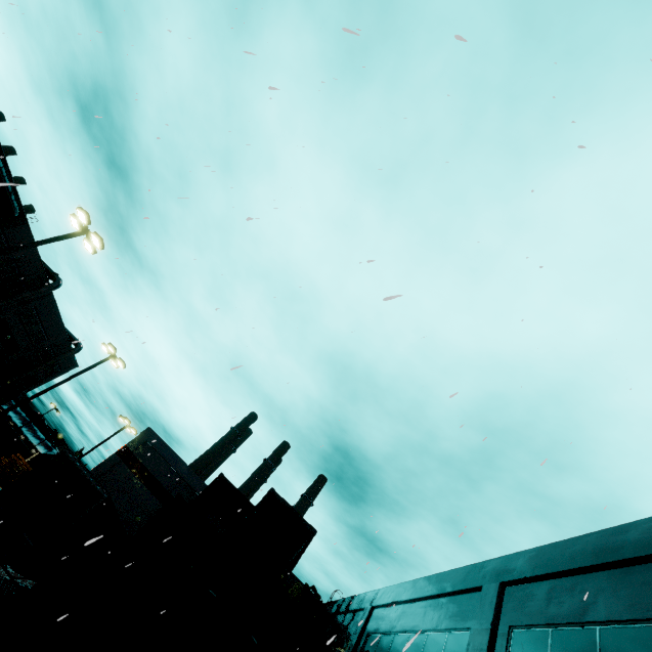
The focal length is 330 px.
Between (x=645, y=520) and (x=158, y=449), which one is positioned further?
(x=158, y=449)

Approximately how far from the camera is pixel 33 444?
248ft

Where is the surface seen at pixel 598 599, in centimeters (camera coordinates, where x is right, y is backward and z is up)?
(696, -840, -705)

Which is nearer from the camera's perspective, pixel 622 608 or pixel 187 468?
pixel 622 608

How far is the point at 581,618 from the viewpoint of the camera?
8431 mm

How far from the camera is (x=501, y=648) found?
9899mm

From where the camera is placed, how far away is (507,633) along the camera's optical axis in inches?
397

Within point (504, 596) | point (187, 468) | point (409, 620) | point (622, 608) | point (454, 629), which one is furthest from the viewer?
point (187, 468)

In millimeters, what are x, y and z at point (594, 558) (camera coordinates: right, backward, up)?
(7342, -9006, -6428)

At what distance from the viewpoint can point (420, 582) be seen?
16.0 meters

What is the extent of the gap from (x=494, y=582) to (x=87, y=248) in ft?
78.0

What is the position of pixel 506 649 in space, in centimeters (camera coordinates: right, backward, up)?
(534, -976, -969)

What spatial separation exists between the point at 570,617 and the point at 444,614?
6.21 meters

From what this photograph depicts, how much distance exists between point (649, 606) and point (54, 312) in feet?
198

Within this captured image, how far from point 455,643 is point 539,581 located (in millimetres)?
4257

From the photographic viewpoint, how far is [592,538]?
31.0 feet

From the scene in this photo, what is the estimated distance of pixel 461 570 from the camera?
45.4 ft

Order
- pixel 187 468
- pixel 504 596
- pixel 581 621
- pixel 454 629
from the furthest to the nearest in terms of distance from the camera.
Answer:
pixel 187 468
pixel 454 629
pixel 504 596
pixel 581 621

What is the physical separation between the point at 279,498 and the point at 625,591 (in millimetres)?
10818

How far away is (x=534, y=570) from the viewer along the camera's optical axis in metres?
10.5

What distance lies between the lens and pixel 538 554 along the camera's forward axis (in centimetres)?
1078

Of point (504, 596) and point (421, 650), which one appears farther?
point (421, 650)

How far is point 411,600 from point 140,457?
84.4 feet
